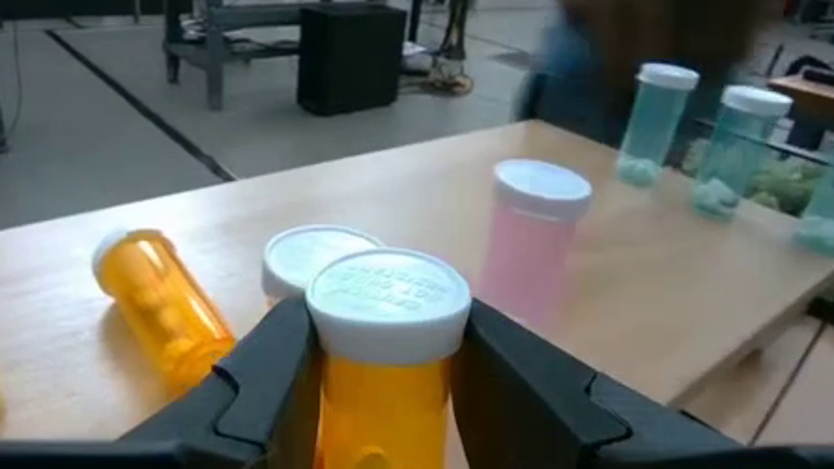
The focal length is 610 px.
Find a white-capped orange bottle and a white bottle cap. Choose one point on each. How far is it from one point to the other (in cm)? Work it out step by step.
White-capped orange bottle: at (386, 298), depth: about 9.3 cm
White bottle cap: at (541, 187), depth: about 16.1 cm
Offset across the image: about 5.1 cm
Depth offset = 16.1 - 9.3 = 6.8 cm
Straight-line distance = sqrt(offset across the image^2 + depth offset^2) = sqrt(5.1^2 + 6.8^2) = 8.5 cm
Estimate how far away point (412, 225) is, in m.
0.258
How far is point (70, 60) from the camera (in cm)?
377.7
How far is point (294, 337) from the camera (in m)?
0.084
